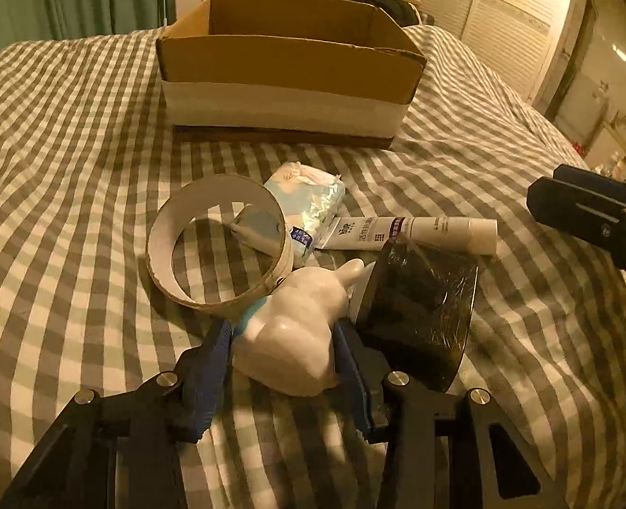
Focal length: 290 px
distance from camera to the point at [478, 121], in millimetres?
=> Close to 248 millimetres.
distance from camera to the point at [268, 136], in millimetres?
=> Close to 246 millimetres.
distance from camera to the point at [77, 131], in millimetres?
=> Close to 190 millimetres.
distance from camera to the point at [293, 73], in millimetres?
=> Close to 188 millimetres.
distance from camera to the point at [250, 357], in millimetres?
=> Close to 105 millimetres.
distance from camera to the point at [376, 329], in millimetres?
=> Close to 103 millimetres.
